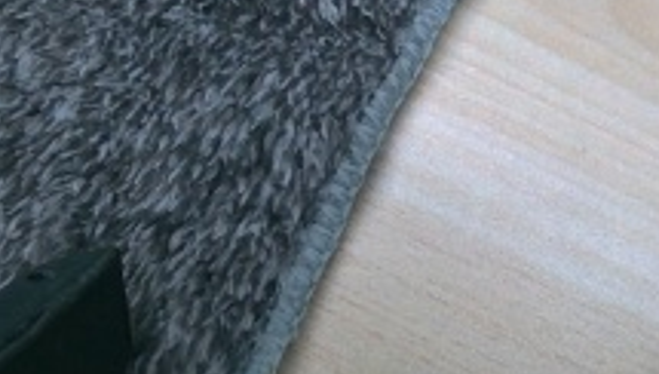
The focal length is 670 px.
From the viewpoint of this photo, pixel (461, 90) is 0.118 m away.
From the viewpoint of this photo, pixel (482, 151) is 0.112 m away.
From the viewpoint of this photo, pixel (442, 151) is 0.113 m away.
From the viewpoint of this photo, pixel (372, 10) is 0.112 m away.
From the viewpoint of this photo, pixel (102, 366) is 0.079 m away.
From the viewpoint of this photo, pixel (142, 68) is 0.110 m away.
